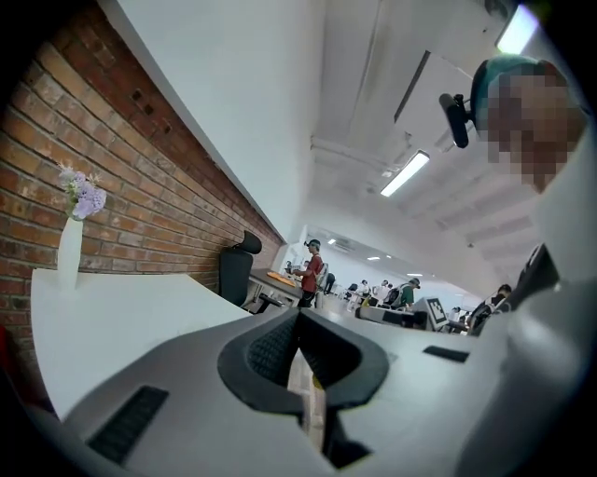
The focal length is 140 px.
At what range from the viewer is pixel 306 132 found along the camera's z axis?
158.3cm

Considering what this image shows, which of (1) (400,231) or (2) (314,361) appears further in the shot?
(1) (400,231)

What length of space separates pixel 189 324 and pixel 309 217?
3.438m

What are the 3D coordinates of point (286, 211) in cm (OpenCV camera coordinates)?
(-18.9, -43.1, 219.6)

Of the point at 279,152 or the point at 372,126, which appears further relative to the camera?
the point at 372,126

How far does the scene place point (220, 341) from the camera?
5.6 centimetres

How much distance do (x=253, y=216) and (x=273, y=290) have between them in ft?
3.076

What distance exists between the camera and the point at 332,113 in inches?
64.72

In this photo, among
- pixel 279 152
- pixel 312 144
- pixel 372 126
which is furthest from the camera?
pixel 312 144

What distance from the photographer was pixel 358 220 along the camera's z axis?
3.555 metres

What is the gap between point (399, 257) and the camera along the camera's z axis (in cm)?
343.5

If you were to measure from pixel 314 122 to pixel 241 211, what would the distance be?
1703 mm

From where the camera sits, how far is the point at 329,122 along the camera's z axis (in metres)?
1.820

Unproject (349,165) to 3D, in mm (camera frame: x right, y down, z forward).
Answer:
(994, -1438, 2509)

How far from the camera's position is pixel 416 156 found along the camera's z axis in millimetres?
1413

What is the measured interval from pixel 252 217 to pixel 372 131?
7.008 ft

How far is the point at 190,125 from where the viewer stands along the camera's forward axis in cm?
40.2
